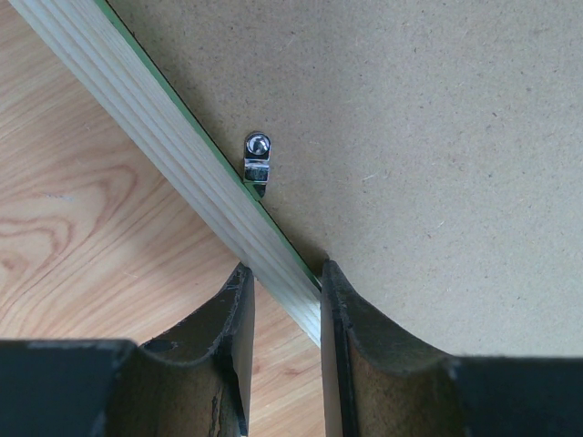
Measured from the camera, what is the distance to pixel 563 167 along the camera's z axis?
144 mm

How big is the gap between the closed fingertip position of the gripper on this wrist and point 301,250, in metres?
0.008

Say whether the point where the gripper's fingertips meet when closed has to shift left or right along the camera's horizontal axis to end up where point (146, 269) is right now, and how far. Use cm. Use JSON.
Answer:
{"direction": "left", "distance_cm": 5.4}

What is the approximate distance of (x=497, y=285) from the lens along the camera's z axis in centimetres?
17.4

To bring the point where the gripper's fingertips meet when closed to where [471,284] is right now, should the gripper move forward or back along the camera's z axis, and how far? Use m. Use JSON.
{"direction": "forward", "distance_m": 0.022}

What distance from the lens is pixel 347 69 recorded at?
0.115 m

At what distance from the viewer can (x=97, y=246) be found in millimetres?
139

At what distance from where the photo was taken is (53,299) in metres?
0.146

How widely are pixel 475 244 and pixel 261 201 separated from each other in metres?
0.090

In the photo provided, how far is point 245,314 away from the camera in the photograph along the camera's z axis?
9.9cm

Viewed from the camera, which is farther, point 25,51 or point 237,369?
point 25,51

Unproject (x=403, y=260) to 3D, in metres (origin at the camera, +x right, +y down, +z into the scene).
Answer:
(0.045, 0.017, 0.158)

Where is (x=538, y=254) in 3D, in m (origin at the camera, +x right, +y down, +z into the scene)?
(0.107, 0.016, 0.168)

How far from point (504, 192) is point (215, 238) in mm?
110

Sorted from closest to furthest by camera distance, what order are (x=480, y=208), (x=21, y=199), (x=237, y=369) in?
(x=237, y=369) → (x=21, y=199) → (x=480, y=208)

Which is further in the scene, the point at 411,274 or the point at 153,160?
the point at 411,274

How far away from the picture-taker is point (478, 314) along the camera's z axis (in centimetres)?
18.3

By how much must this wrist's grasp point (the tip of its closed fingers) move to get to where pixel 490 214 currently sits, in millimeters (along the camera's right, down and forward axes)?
(78, -20, 2)

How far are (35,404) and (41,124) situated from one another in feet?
0.356

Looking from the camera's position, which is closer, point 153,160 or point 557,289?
point 153,160

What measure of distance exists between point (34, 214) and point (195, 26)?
81 mm

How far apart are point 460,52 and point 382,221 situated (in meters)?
0.061

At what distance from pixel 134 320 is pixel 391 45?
0.138m

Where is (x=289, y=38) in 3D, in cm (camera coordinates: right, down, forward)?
(-0.1, -4.9, 10.8)

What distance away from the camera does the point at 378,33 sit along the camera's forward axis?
11.0 cm

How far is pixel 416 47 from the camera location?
11.4 cm

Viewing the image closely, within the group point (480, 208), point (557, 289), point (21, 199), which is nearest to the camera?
point (21, 199)
